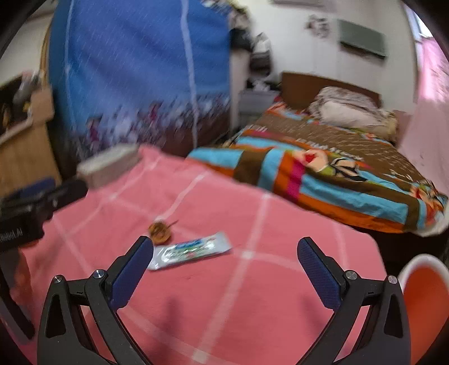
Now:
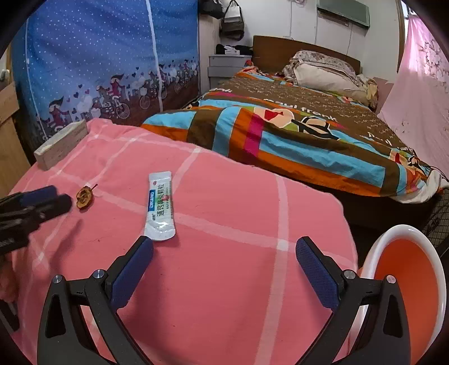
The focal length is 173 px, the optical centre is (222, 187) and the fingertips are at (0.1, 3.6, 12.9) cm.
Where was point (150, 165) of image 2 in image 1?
[227, 208]
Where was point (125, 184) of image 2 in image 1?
[203, 224]
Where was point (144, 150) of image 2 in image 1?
[214, 191]
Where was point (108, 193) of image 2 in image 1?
[186, 231]
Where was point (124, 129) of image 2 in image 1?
[182, 165]
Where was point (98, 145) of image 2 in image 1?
[158, 177]
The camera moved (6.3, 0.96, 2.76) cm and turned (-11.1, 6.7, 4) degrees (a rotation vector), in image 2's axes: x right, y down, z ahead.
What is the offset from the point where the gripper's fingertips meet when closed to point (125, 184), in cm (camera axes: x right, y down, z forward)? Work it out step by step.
Match in image 1: (203, 224)
Lens distortion: too large to triangulate
Depth by eye ~ 16.4 cm
Right of the camera ~ -10.4 cm
Down from the camera ~ -0.4 cm
Offset = (right, down, depth) - fingertips = (-10.4, -0.4, 16.4) - (0.1, 3.6, 12.9) = (-10.5, -4.0, 3.5) cm
Between the fingers? no
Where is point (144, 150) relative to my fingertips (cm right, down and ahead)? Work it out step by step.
Match in image 1: (214, 191)
Lens distortion: too large to triangulate
Depth by eye ~ 20.6 cm
Right of the camera ~ -10.2 cm
Down from the camera ~ -4.9 cm
Offset = (right, down, depth) - fingertips = (-10.2, -4.9, 20.6) - (0.1, 3.6, 12.9) = (-10.3, -8.5, 7.7) cm
Between the fingers? no
